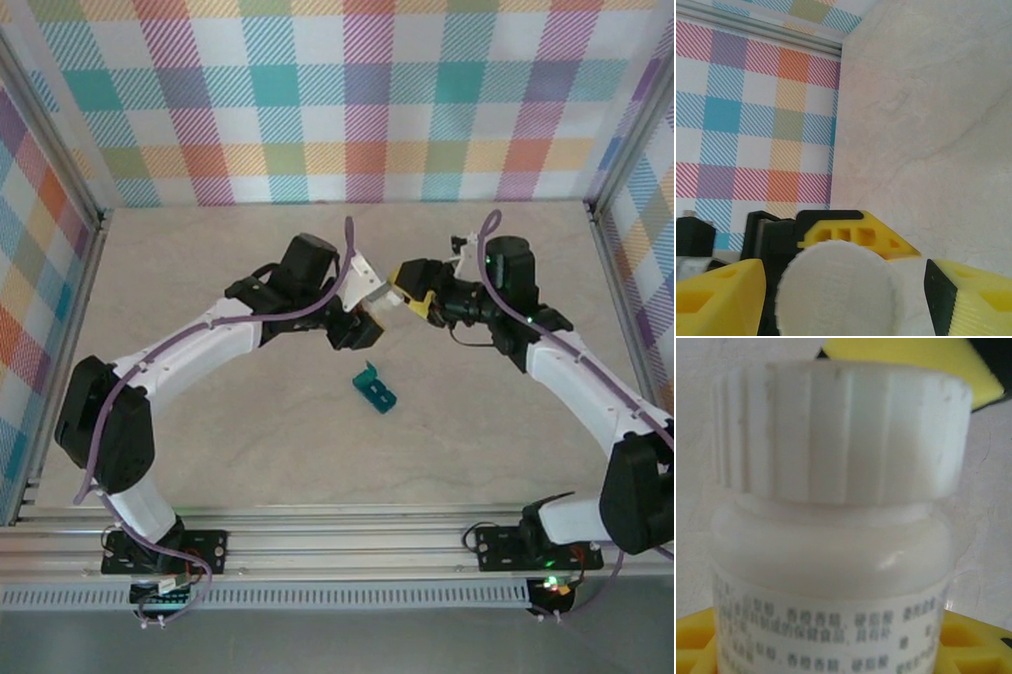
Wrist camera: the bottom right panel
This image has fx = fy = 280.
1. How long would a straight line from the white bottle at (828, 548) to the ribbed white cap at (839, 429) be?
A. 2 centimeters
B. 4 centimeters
A
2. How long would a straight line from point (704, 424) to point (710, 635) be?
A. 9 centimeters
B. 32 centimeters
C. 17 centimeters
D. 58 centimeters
B
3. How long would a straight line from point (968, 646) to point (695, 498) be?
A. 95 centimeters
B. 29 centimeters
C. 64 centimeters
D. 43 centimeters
B
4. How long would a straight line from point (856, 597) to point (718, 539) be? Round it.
3 centimeters
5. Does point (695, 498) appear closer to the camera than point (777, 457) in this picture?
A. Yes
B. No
B
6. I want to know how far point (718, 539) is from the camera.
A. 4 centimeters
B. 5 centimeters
B
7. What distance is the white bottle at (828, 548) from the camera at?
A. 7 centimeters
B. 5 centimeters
B
